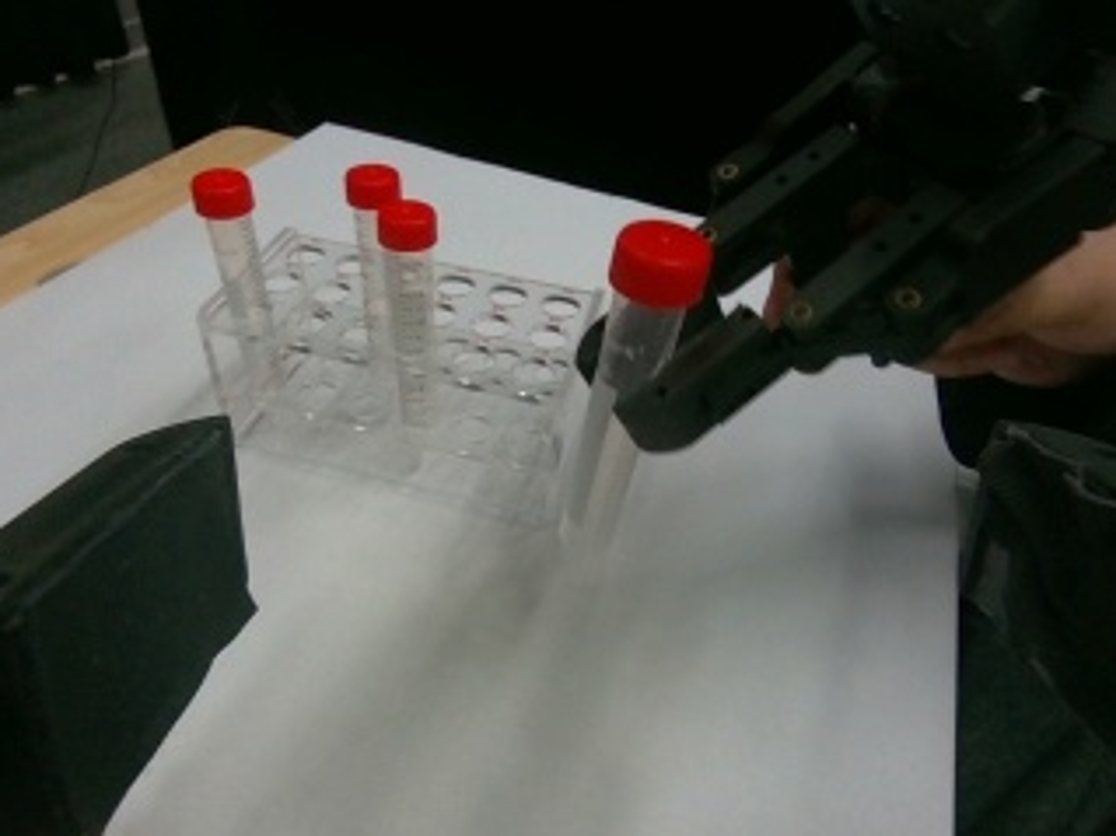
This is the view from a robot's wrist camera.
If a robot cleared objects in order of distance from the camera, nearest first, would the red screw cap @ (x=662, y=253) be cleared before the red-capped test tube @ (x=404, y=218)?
yes
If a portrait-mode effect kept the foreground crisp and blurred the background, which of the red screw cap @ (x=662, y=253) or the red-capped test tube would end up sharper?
the red screw cap
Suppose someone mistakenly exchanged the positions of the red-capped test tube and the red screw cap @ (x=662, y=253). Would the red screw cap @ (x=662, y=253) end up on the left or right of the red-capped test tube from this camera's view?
left
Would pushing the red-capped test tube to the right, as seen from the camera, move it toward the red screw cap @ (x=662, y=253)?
yes
